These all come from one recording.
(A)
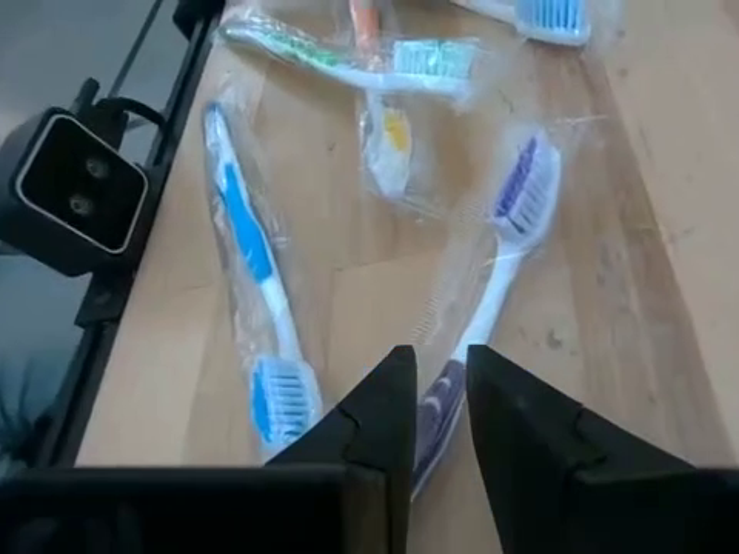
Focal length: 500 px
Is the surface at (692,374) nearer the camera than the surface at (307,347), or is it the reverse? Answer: the surface at (692,374)
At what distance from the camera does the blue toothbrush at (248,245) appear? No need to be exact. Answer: 174 mm
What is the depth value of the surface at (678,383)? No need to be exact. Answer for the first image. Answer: 107 mm
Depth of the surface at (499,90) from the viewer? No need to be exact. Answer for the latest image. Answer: 172 mm
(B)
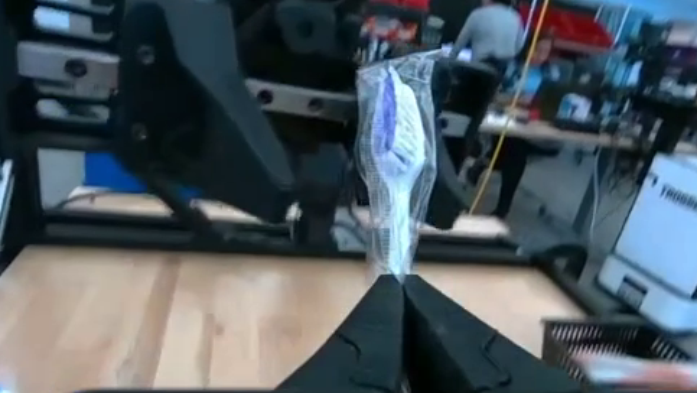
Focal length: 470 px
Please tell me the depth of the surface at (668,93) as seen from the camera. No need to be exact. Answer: 2220 mm
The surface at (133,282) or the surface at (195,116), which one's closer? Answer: the surface at (195,116)
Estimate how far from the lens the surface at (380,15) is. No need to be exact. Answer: 2114 mm
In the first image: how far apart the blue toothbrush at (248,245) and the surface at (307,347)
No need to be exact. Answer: 45 mm
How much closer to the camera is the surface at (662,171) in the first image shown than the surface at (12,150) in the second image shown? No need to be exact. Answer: 391 mm
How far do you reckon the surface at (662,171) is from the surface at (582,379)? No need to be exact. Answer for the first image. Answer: 63 mm
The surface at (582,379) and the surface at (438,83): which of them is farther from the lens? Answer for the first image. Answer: the surface at (438,83)
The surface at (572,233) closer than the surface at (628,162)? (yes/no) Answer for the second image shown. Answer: no
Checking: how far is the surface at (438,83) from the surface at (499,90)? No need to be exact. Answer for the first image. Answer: 25 mm
